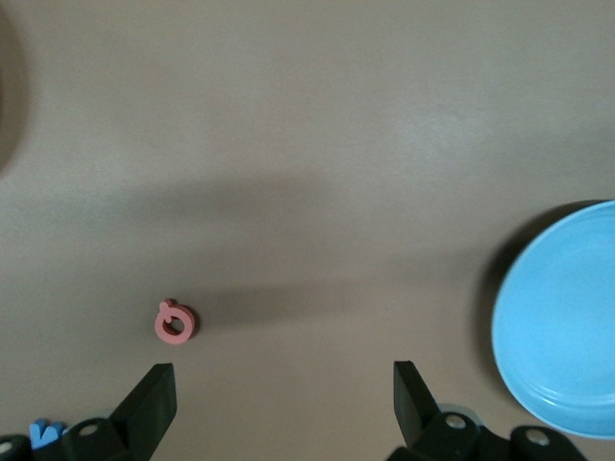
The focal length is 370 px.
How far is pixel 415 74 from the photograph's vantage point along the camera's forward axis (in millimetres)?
286

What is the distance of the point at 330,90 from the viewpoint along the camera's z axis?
0.948 ft

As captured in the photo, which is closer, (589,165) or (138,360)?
(589,165)

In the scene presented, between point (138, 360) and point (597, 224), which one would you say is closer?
point (597, 224)

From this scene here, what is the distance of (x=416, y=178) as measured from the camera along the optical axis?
0.298 metres

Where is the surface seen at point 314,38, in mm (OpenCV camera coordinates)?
(4, -148, 283)

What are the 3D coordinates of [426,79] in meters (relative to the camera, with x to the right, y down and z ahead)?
(0.090, -0.118, 0.286)

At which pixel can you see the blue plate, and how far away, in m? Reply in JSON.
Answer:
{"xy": [568, 327], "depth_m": 0.310}

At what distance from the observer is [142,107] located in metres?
0.293

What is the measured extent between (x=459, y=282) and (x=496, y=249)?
40 mm

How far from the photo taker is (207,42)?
285 mm

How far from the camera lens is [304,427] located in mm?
334

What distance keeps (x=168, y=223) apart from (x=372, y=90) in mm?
196

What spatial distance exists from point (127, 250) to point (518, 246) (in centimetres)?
32.5

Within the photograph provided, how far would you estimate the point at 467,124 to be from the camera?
29.1cm

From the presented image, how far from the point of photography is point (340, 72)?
11.29 inches

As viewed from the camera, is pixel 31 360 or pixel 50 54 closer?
pixel 50 54

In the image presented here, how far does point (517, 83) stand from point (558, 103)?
0.120 ft
